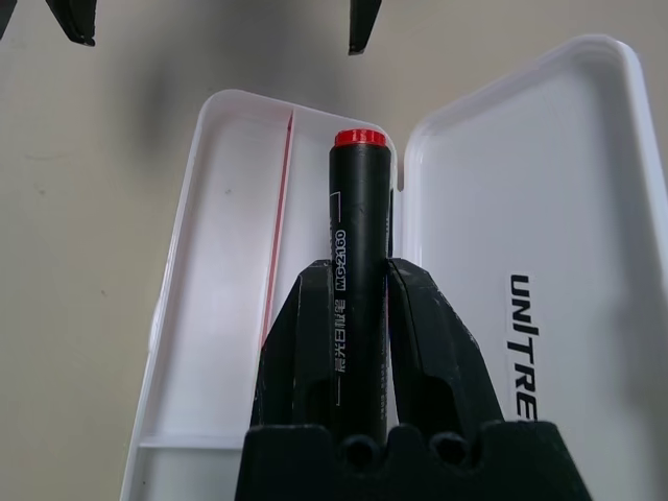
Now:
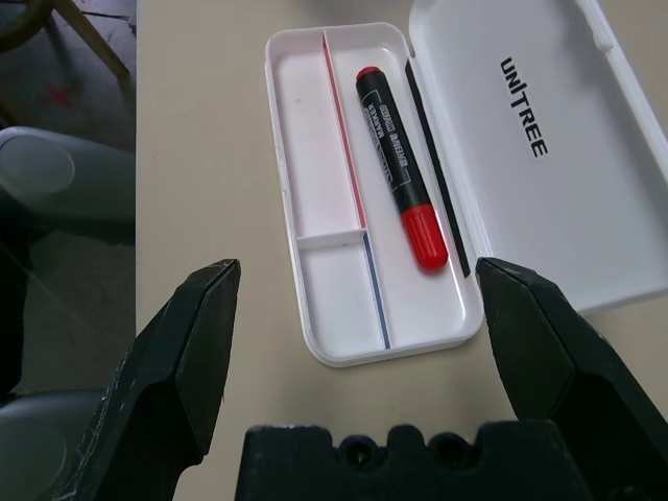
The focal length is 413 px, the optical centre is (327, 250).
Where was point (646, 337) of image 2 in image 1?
out of view
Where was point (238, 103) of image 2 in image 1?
[136, 169]
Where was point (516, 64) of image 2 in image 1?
[531, 292]
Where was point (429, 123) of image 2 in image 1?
hidden
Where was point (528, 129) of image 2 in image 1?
[521, 397]
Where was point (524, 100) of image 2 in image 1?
[528, 352]
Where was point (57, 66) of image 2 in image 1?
out of view
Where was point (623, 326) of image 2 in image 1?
out of view
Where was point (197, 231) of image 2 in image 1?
out of view
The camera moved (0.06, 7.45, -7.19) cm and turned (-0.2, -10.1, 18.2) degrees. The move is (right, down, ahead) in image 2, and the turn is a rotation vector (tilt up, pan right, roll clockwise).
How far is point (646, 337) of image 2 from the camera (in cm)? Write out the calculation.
In image 1: out of view, so can't triangulate
Depth ~ 20.9 cm
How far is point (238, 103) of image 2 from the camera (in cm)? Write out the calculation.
In image 1: (136, 169)
Lens distortion: small
Without the rotation = (136, 169) rotated by (0.2, 10.1, -18.2) degrees = (203, 221)
Disparity in y = 221 - 103 = 118 px
Pixels from centre = 221 - 250 = -29 px
Depth = (focal length * move down - pixels from centre * move ahead) / disparity = (413 * 7.45 - (-29) * (-7.19)) / 118 = (3076.85 - 208.51) / 118 = 2868.34 / 118 = 24.3 cm
